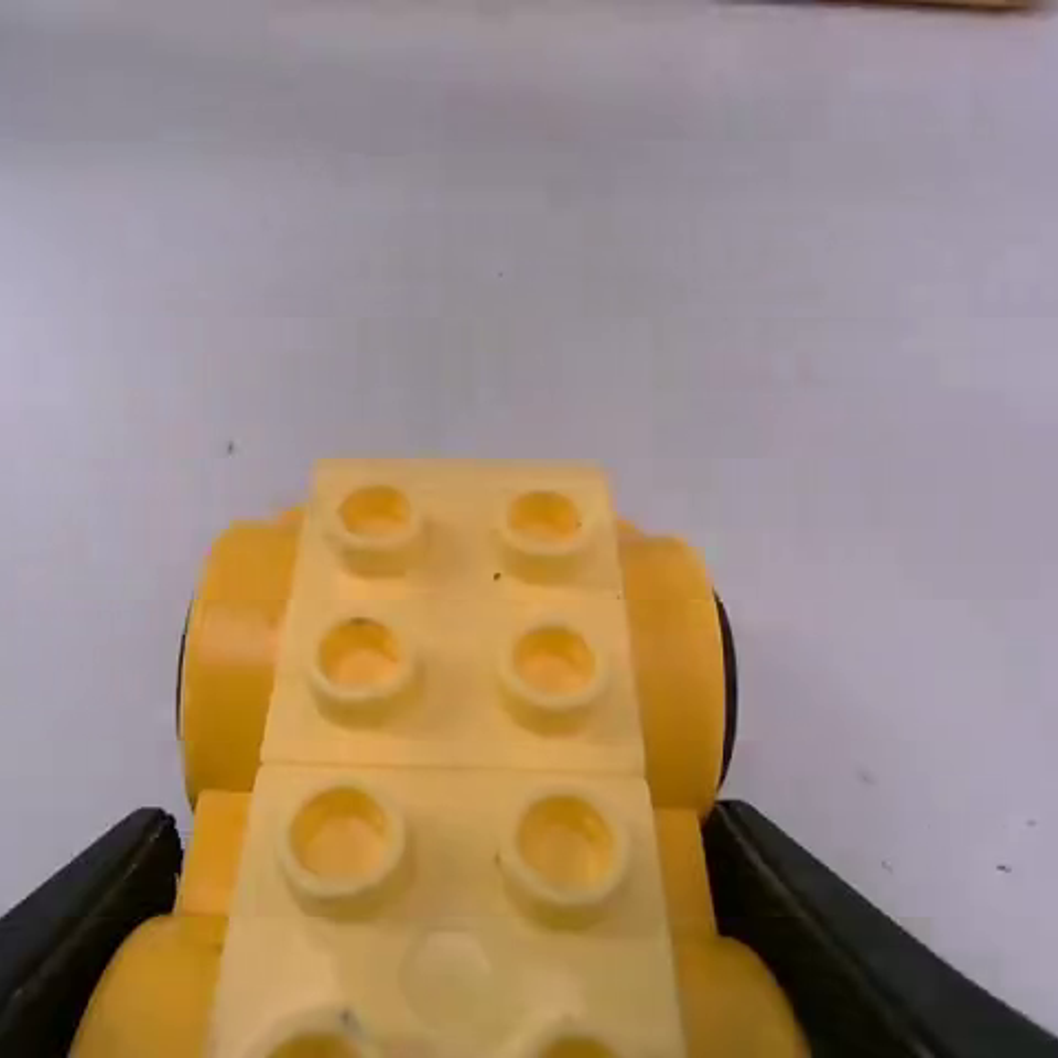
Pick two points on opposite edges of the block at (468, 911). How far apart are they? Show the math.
True size ≈ 3.1 cm
Opposite edges: (232, 911), (664, 911)
Size in the image = 664 − 232 = 432 px
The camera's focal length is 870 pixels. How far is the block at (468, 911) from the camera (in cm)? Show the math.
Distance from the camera = focal length × true size / size in the image = 870 × 3.1 / 432 = 6.2 cm
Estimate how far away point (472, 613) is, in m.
0.077
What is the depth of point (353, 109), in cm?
23.0
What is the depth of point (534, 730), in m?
0.070
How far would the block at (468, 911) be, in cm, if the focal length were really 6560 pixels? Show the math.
Distance from the camera = focal length × true size / size in the image = 6560 × 3.1 / 432 = 47.1 cm
